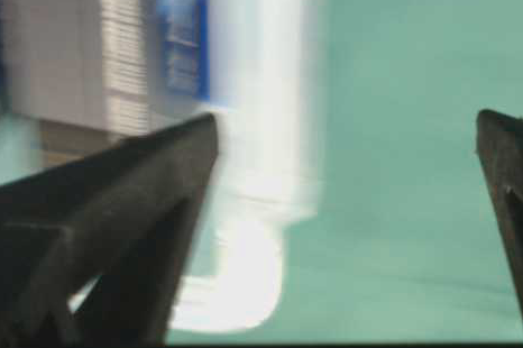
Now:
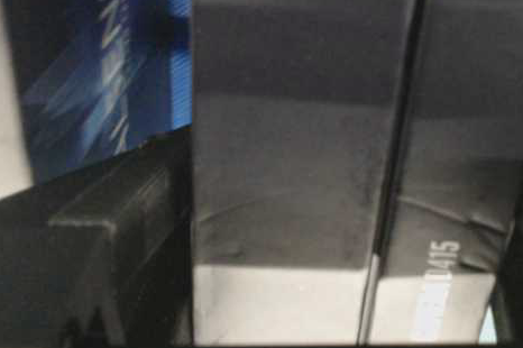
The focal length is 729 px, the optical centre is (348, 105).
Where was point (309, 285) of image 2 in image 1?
out of view
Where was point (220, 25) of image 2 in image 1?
out of view
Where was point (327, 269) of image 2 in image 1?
out of view
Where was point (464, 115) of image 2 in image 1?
out of view
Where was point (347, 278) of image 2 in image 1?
out of view
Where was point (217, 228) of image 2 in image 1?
out of view
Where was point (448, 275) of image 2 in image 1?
out of view
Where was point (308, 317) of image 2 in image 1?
out of view
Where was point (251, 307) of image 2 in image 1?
out of view
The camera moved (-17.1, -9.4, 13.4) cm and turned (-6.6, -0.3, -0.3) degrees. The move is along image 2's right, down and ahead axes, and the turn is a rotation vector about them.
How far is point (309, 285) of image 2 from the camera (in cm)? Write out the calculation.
In image 1: out of view, so can't triangulate
Depth by eye ~ 12.9 cm
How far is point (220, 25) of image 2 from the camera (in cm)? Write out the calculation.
In image 1: out of view, so can't triangulate
Depth by eye ~ 10.1 cm
